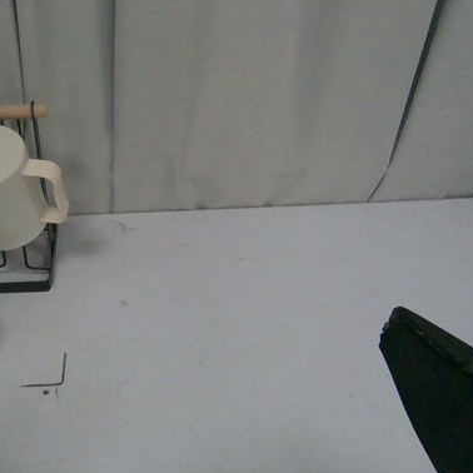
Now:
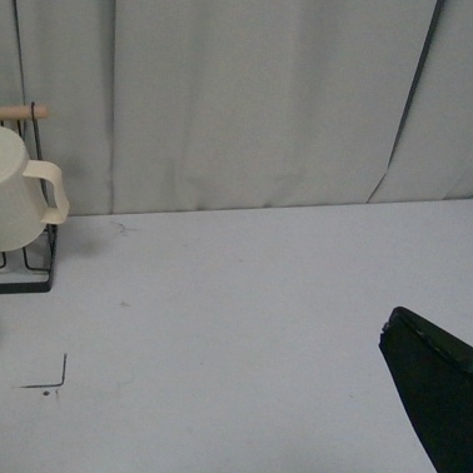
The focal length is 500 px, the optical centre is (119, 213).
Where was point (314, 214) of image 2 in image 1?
[315, 213]
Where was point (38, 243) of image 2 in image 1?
[38, 242]
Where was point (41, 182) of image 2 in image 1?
[41, 181]
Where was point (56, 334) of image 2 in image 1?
[56, 333]
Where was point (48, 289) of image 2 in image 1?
[47, 288]
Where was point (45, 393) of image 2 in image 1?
[45, 392]
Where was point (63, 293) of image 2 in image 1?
[63, 292]
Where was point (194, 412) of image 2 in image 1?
[194, 411]
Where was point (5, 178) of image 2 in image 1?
[5, 177]
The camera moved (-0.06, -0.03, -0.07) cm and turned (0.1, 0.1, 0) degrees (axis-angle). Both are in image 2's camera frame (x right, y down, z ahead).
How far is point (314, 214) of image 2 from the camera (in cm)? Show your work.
In image 1: (315, 213)
Lens distortion: small
Corrected for the turn = (315, 213) rotated by (-0.1, -0.1, 0) degrees = (314, 214)
Shift in x = 314 − 314 = 0 px, too small to triangulate
Estimated depth ≈ 64.1 cm
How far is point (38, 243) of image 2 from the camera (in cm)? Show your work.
In image 1: (38, 242)
Lens distortion: small
Corrected for the turn = (38, 242) rotated by (-0.1, -0.1, 0) degrees = (37, 243)
Shift in x = 37 − 38 = -1 px, too small to triangulate
Estimated depth ≈ 57.3 cm
